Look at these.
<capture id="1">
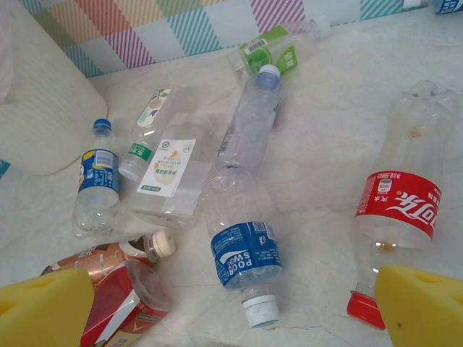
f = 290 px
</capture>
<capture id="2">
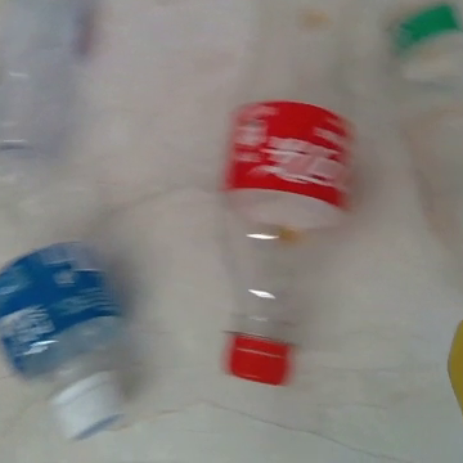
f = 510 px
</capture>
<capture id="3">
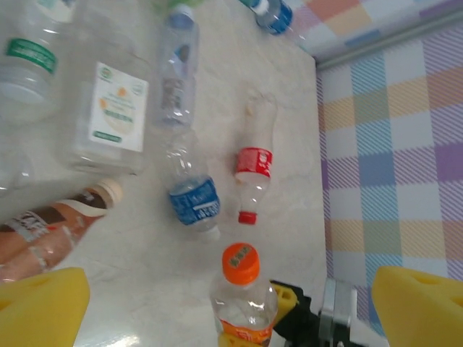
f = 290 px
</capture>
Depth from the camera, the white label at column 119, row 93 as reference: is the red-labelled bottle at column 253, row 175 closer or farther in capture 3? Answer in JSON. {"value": "farther"}
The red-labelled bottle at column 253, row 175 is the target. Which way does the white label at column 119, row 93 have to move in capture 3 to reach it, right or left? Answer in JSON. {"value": "right"}
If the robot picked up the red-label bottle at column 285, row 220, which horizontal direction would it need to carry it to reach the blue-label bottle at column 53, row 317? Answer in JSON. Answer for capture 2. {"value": "left"}
